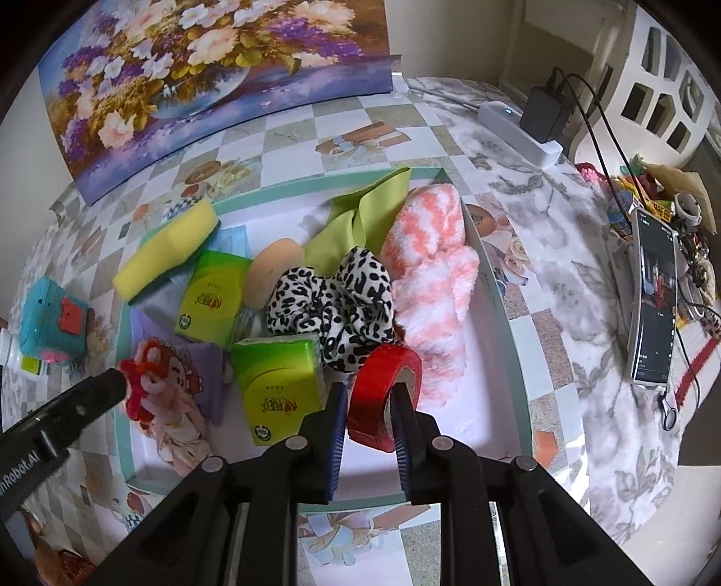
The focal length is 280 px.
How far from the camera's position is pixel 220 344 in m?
0.158

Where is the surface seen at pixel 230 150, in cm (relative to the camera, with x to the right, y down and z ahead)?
(-17.3, -21.4, 27.8)

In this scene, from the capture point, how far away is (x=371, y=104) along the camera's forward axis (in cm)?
29.3

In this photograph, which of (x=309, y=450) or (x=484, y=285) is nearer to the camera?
(x=309, y=450)

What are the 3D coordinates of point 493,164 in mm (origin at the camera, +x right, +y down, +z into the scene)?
(140, -167, 245)

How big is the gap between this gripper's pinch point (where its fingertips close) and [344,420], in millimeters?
32

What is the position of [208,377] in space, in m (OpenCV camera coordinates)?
(-0.099, 0.038, 0.152)

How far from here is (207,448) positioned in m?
0.152

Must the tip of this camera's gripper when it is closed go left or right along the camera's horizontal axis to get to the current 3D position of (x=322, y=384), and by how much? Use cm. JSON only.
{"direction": "left", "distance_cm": 2.4}

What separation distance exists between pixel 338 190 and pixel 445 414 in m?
0.192

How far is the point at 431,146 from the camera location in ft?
0.838

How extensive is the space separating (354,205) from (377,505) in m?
0.191

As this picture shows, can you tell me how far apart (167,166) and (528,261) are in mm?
475

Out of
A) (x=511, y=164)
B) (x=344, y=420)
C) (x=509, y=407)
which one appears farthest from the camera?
(x=511, y=164)

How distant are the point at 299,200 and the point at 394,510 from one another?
0.248m

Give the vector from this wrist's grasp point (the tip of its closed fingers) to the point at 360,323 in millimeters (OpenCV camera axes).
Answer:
(-4, -33, 12)

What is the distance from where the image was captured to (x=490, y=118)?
259mm

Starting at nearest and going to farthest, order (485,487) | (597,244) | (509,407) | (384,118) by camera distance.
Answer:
(485,487), (509,407), (597,244), (384,118)

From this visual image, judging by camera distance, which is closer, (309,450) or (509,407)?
(309,450)

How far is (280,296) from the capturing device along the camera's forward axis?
15.6 centimetres

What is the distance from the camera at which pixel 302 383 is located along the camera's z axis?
13.7 cm

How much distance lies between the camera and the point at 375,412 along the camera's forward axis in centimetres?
10.9

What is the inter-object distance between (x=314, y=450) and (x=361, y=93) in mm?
433

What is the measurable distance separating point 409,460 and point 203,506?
0.055 metres

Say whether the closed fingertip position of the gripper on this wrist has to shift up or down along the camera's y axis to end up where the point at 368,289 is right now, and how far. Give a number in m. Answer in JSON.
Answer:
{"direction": "up", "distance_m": 0.050}

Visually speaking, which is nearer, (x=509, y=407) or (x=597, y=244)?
(x=509, y=407)

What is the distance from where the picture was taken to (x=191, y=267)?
0.576ft
